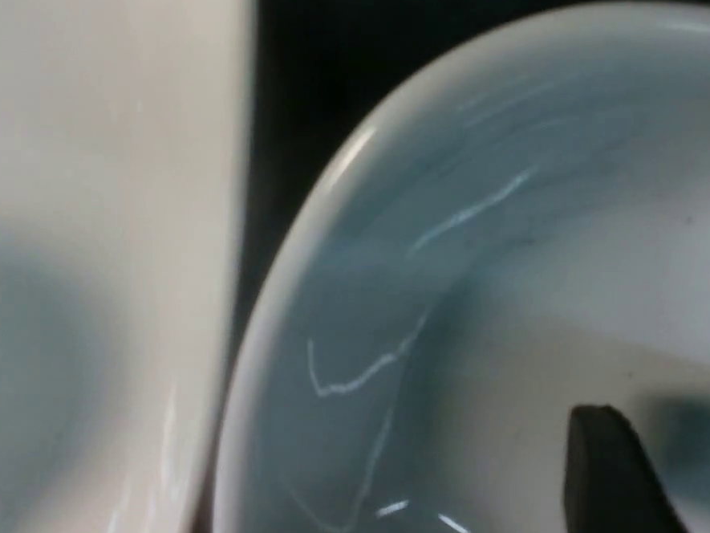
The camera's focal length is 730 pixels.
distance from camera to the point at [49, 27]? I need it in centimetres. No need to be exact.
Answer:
About 11cm from the camera.
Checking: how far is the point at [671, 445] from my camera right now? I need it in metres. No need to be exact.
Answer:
The depth is 0.13m.
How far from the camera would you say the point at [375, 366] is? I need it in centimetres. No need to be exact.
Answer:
Estimated at 12cm.
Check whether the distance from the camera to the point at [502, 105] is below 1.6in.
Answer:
No.
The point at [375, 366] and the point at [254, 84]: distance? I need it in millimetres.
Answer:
About 47mm, straight-line.
